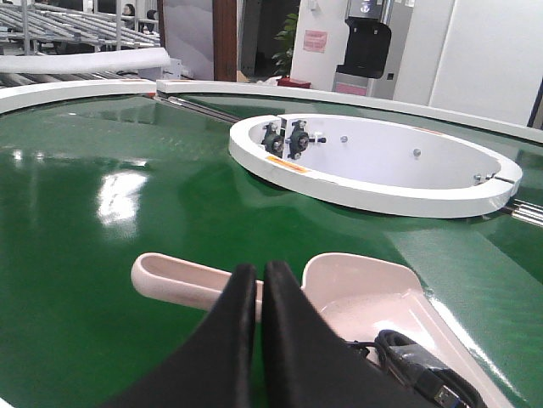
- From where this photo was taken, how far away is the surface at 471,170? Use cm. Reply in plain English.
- From the lens, the surface at 471,170 is about 96.7 cm away.
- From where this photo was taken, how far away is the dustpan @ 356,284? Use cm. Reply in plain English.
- From the lens, the dustpan @ 356,284 is about 41.5 cm away.
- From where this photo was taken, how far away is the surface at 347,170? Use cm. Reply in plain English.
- From the lens, the surface at 347,170 is about 117.9 cm away.
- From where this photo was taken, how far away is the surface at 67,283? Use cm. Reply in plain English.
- From the lens, the surface at 67,283 is about 39.1 cm away.
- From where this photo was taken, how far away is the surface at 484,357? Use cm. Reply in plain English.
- From the lens, the surface at 484,357 is about 36.7 cm away.
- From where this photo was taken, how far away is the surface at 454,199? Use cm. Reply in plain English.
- From the lens, the surface at 454,199 is about 63.2 cm away.
